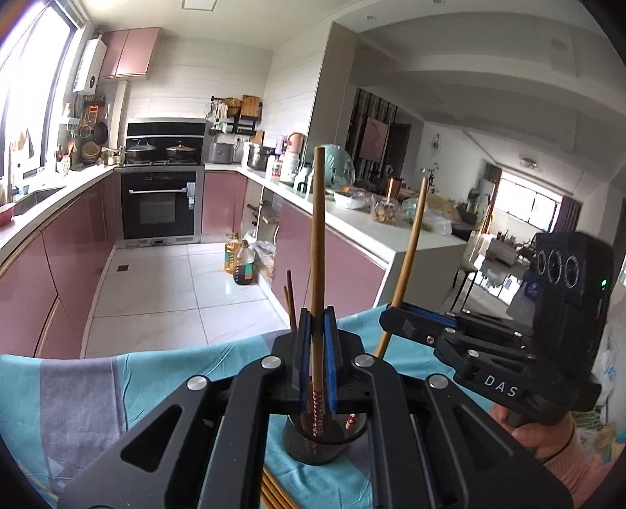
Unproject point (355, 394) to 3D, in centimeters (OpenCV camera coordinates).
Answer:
(1.3, 4.6, 6.7)

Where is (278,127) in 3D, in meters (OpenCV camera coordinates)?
(-0.354, -1.213, 2.077)

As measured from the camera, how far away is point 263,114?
94.09 inches

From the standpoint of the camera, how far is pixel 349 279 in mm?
903

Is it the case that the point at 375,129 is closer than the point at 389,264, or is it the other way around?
the point at 389,264

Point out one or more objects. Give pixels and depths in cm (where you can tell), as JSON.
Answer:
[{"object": "oven", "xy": [159, 208], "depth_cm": 187.0}, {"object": "wooden chopstick", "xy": [318, 243], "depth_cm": 11.9}, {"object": "black mesh holder", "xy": [313, 446]}]

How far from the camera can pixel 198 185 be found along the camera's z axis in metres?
1.987

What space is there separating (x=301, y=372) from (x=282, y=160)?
1894mm

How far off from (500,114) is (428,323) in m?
3.912

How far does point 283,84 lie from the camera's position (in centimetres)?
194.4

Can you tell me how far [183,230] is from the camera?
6.899ft

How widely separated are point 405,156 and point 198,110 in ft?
11.404

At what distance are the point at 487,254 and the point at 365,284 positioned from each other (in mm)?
4347

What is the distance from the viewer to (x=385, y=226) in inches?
38.09

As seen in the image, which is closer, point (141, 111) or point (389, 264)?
point (389, 264)

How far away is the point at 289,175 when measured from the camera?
5.627ft

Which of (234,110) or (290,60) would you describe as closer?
(290,60)

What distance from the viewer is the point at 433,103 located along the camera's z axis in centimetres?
298.1
